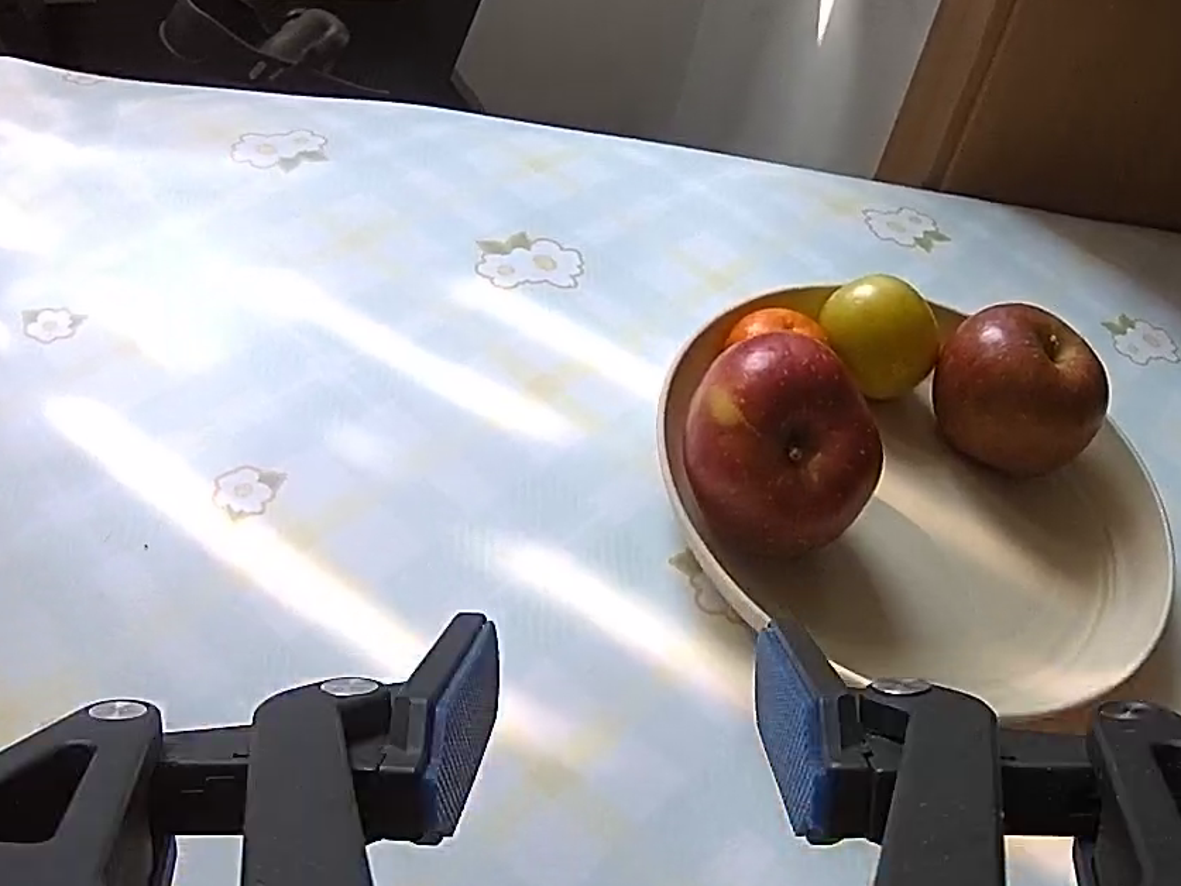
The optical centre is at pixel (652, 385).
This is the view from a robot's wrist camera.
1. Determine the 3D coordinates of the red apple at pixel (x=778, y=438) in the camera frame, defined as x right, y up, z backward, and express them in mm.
(45, -15, -302)
